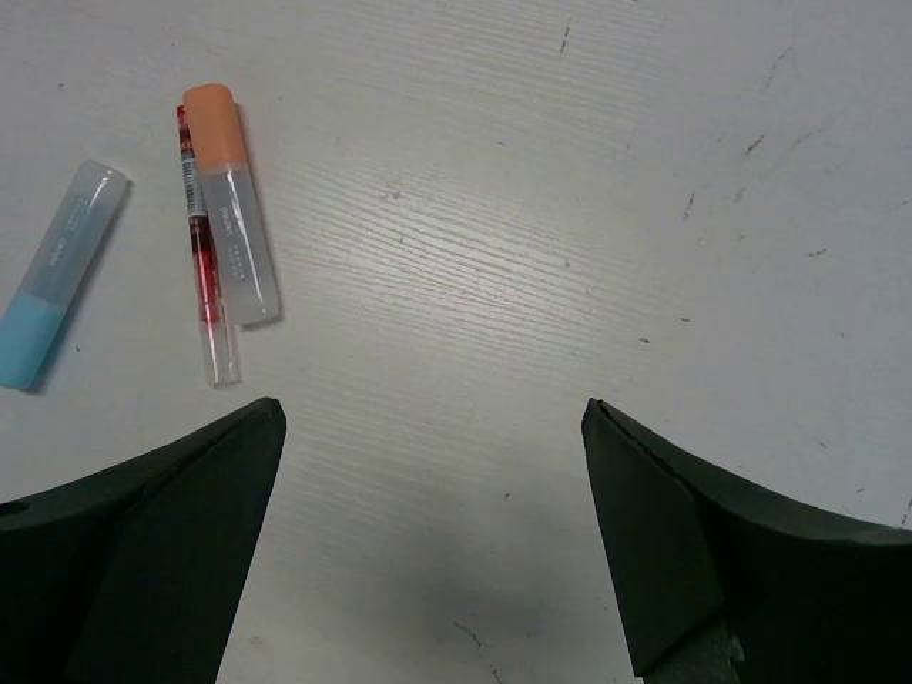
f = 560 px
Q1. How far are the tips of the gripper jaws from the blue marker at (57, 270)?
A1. 227 millimetres from the fingertips.

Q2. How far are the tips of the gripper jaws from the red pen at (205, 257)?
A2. 181 millimetres from the fingertips.

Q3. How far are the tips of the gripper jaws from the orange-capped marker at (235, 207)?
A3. 176 millimetres from the fingertips.

